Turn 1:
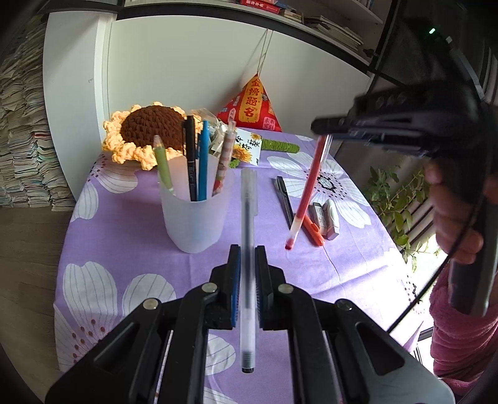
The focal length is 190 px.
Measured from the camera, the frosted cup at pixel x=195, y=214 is 17 centimetres away.
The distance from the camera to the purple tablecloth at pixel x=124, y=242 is 20 centimetres.
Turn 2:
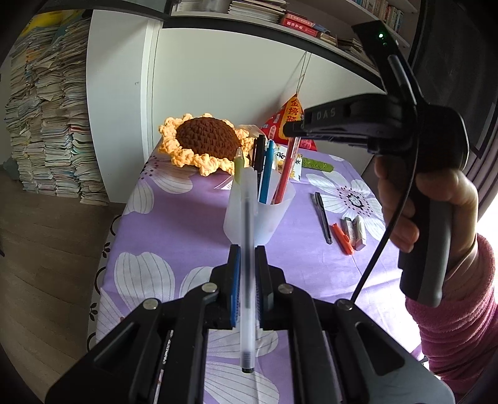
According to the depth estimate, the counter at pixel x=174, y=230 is 26 centimetres from the camera.
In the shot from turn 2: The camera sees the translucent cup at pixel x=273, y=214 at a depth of 22 centimetres.
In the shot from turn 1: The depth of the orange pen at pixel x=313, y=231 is 28 centimetres.
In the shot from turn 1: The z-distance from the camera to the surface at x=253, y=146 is 38 centimetres.
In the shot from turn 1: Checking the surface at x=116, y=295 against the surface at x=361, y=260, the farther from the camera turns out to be the surface at x=361, y=260.
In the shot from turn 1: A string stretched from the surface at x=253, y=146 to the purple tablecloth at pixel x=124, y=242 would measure 29 centimetres.
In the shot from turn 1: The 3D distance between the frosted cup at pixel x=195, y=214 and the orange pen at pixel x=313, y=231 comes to 19 centimetres.
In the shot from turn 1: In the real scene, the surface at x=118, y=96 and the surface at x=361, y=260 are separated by 79 centimetres, point to point.
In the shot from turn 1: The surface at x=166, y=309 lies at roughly 7 centimetres from the camera.
